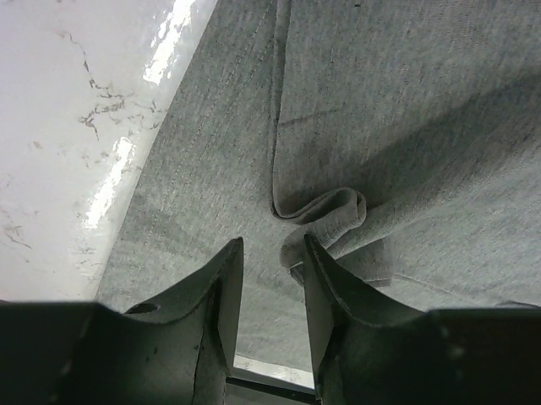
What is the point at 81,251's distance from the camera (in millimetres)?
200

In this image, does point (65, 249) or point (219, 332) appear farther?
point (65, 249)

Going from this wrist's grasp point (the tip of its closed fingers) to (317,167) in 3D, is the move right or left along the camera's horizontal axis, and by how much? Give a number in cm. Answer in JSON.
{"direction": "right", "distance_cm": 2.0}

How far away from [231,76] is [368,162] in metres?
0.07

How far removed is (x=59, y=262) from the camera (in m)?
0.21

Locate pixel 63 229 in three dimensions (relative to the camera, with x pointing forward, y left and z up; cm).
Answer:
(18.8, 12.1, -1.5)

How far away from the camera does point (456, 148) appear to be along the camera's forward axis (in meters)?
0.14

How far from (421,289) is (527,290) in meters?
0.07

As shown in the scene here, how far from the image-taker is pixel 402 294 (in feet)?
0.71

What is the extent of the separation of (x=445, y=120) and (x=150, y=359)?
0.433 feet

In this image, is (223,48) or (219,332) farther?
(223,48)

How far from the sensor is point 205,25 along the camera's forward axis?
113 mm

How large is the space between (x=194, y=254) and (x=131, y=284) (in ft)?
0.20

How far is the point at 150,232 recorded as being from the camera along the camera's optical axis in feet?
0.60

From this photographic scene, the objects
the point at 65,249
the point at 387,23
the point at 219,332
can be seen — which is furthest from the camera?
the point at 65,249

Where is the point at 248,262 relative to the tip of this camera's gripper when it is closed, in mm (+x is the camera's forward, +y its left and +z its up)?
(52, 14, -17)

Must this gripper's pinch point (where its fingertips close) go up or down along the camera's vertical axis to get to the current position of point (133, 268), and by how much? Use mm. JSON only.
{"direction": "down", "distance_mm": 22}

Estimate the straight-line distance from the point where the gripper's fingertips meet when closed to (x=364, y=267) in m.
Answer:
0.06

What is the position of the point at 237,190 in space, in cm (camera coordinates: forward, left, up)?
(16.2, 1.9, 0.7)

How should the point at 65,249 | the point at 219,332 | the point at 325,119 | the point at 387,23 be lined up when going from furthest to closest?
the point at 65,249 → the point at 325,119 → the point at 387,23 → the point at 219,332

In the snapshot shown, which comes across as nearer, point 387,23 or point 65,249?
point 387,23

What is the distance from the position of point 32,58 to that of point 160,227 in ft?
0.30

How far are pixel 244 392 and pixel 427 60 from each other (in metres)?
0.37

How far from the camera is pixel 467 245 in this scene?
0.18m

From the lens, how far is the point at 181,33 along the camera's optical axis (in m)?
0.12

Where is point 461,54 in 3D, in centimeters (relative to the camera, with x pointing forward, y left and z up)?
(11.5, -6.6, 5.3)

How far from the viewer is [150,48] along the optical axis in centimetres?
11.8
